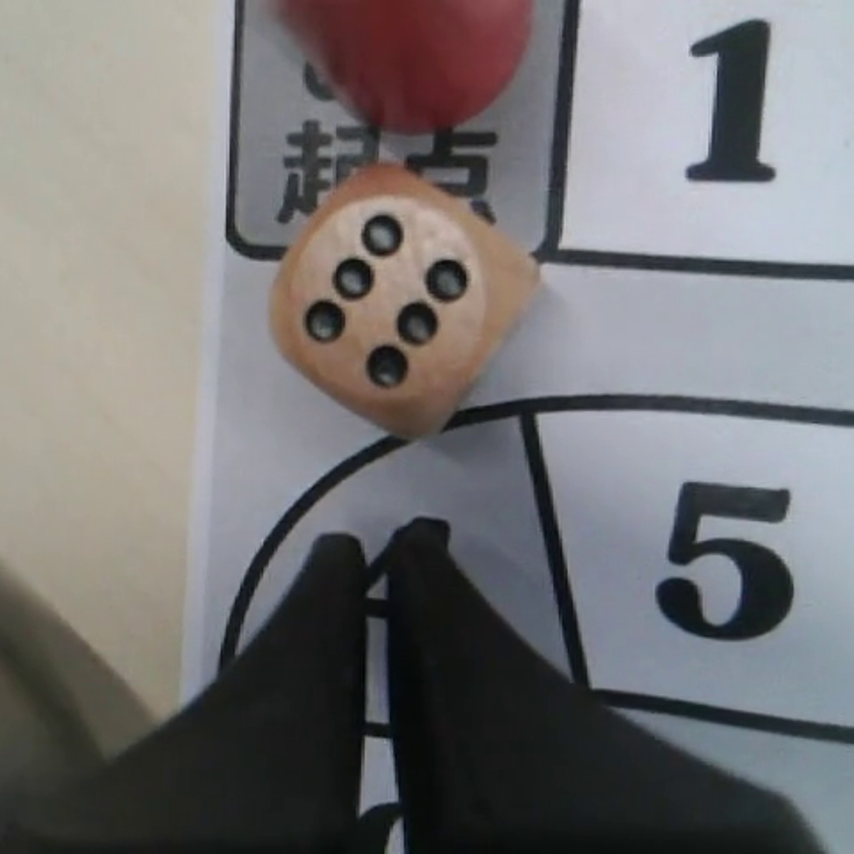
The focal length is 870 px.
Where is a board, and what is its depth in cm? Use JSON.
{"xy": [668, 479], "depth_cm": 13.3}
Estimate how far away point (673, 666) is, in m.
0.134
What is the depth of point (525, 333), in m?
0.137
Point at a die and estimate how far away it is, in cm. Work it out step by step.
Location: (399, 292)
Endpoints: (327, 394), (461, 199)
Apparent size = sqrt((461 - 327)**2 + (394 - 199)**2) = 237 px
True size ~ 3.0 cm
Distance from the camera = focal length * true size / apparent size = 870 * 3.0 / 237 = 11.0 cm
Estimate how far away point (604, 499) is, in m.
0.135
